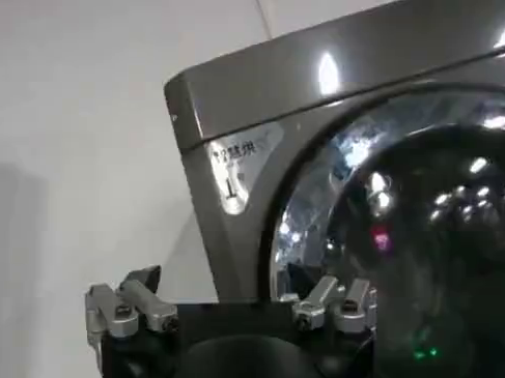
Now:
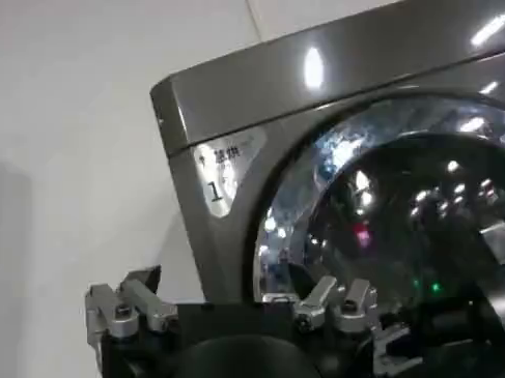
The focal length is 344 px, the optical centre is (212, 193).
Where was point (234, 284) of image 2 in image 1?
[249, 283]
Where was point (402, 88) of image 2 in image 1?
[422, 82]
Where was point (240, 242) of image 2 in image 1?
[255, 243]
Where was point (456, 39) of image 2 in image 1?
[481, 31]
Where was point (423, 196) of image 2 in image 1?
[446, 197]
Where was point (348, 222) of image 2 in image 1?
[366, 224]
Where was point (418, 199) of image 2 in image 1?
[439, 201]
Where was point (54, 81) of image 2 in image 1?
[67, 84]
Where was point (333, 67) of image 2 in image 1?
[349, 62]
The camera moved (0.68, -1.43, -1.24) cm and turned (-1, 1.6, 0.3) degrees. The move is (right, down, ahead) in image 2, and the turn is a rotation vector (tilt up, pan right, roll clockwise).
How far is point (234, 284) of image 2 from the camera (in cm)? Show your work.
In image 1: (249, 283)
Lens distortion: small
Without the rotation = (249, 283) rotated by (1, -1.6, -0.3) degrees = (240, 276)
Shift in y = 276 − 284 = -8 px, too small to triangulate
Depth by eye ≈ 52.6 cm
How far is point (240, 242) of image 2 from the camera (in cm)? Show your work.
In image 1: (255, 243)
Lens distortion: small
Without the rotation = (255, 243) rotated by (1, -1.6, -0.3) degrees = (245, 237)
Shift in x = 245 − 240 = 5 px, too small to triangulate
Depth by eye ≈ 53.1 cm
